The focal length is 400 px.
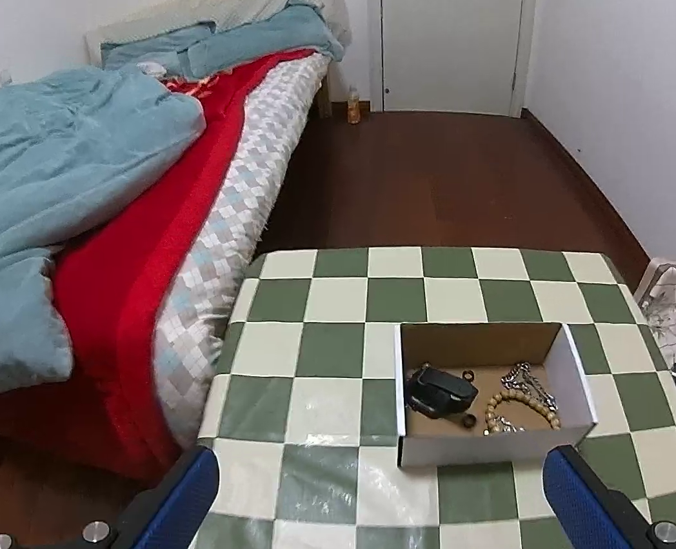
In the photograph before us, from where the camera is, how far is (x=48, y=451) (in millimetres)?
575

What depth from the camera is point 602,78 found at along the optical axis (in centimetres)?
120.7

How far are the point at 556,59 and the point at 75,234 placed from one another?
209.6 centimetres

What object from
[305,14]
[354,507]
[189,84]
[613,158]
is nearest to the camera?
[354,507]

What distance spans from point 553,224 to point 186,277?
51.31 inches

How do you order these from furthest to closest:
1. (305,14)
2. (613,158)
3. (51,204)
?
(305,14) > (613,158) > (51,204)

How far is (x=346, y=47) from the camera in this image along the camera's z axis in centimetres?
196.0

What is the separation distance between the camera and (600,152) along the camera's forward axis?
1328 mm

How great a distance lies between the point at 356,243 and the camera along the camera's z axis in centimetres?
129.0

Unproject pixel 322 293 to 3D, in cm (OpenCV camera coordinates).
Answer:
(-2.0, 2.4, 51.1)

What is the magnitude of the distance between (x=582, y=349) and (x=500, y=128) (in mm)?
1981

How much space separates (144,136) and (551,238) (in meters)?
1.28

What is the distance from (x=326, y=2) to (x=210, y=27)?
2.062 ft

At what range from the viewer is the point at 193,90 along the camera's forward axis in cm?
139.2

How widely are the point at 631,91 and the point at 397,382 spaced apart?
1.44 metres

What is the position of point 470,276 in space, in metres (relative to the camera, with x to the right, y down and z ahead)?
(0.177, 0.000, 0.511)

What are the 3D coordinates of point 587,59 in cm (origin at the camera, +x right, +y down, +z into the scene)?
(103.2, -99.2, 128.8)

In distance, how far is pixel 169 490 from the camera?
8.3 centimetres

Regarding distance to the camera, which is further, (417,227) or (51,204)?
(417,227)

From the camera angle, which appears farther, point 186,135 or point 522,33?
point 522,33

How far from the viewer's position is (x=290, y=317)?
1.587 feet

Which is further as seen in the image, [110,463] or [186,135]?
[186,135]

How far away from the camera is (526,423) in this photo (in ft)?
1.13
